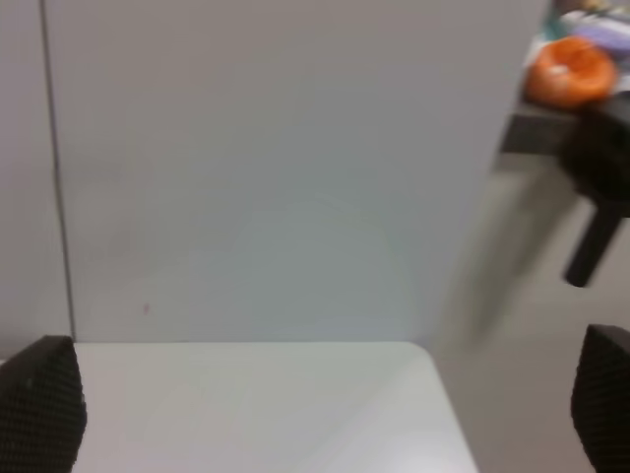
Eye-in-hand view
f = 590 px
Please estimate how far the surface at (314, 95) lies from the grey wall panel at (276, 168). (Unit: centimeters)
roughly 7.1 centimeters
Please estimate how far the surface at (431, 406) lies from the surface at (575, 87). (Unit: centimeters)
roughly 42.5 centimeters
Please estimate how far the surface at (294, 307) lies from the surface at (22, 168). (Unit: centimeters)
roughly 27.6 centimeters
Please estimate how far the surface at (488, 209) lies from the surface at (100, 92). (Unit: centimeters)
roughly 51.4 centimeters
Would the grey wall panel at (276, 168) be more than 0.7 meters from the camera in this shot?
nope
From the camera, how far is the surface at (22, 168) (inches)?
roughly 18.7 inches
